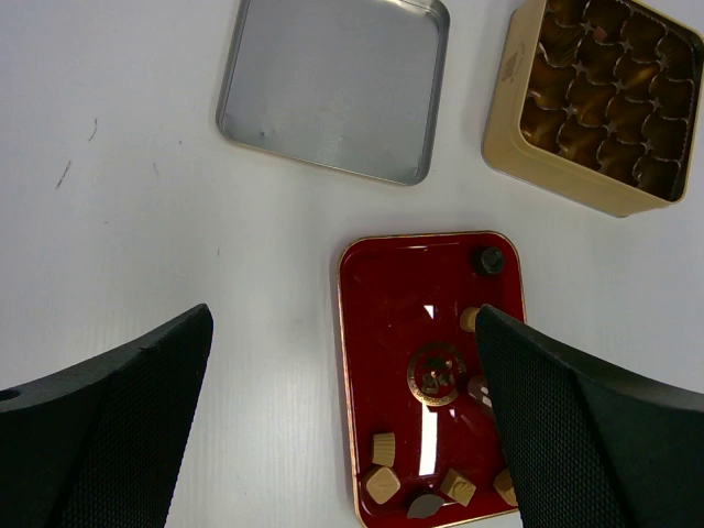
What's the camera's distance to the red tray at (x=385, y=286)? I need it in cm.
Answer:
37.2 cm
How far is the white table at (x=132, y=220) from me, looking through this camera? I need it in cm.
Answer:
33.1 cm
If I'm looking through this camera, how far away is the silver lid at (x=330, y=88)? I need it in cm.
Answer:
37.9 cm
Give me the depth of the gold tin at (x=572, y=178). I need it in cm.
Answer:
38.9 cm
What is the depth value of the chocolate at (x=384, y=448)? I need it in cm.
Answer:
34.3 cm
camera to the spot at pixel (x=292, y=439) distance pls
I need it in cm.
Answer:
34.3 cm
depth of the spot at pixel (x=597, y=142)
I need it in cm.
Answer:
40.3 cm
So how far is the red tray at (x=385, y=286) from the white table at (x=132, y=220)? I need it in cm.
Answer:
20.9 cm
